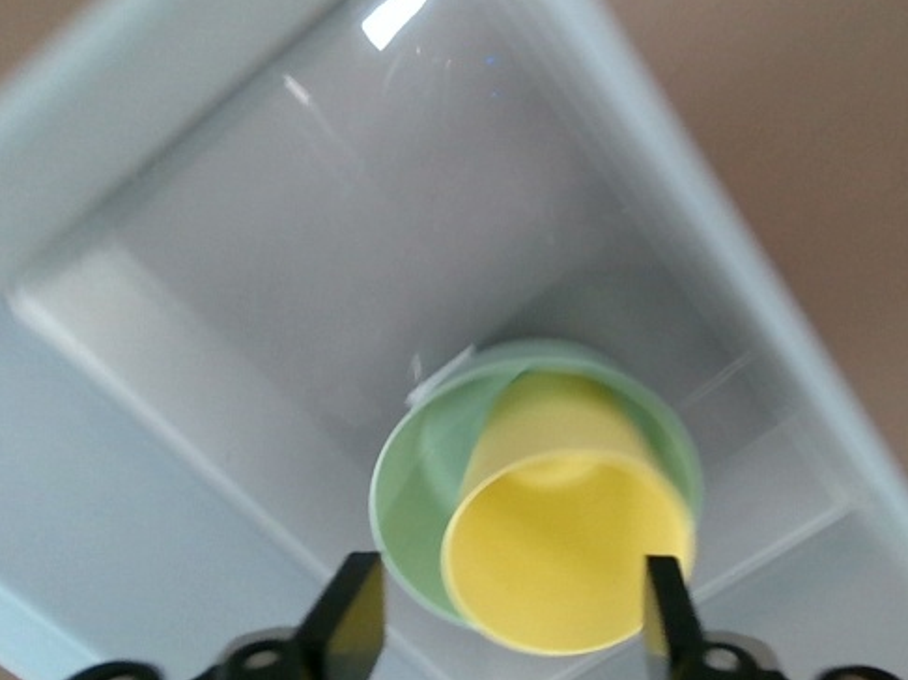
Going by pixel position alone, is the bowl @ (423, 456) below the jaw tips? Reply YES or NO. NO.
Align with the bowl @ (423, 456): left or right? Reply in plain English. To line up with the bowl @ (423, 456), the gripper must shift left.
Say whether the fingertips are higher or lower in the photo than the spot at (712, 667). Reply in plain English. In the photo, the fingertips appear higher than the spot at (712, 667).
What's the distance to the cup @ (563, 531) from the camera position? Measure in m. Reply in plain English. Looking through the camera, the cup @ (563, 531) is about 0.277 m away.
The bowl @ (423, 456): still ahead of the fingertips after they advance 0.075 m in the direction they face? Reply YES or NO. YES
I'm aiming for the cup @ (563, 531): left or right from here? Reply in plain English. To grasp the cup @ (563, 531), the jaws have to slide right.
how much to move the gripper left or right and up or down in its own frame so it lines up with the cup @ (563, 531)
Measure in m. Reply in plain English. The sideways and vertical offset from the gripper's axis to the cup @ (563, 531) is 0.012 m to the right and 0.030 m down.
